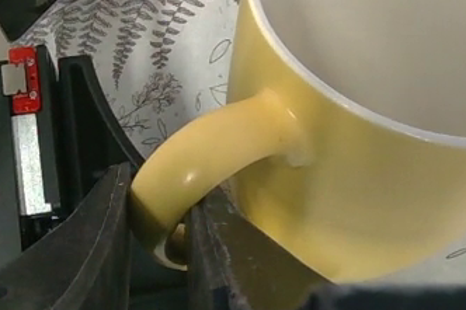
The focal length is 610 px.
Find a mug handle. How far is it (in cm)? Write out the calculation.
Pixel: (249, 132)
Edge pixels: (139, 241), (278, 98)
Apparent span = √((278 - 139)² + (241 - 98)²) = 199 px
True span ≈ 4.0 cm
Depth = focal length × true span / apparent span = 610 × 4.0 / 199 = 12.3 cm
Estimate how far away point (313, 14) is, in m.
0.149
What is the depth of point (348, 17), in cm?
15.3
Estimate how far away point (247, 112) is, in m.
0.120
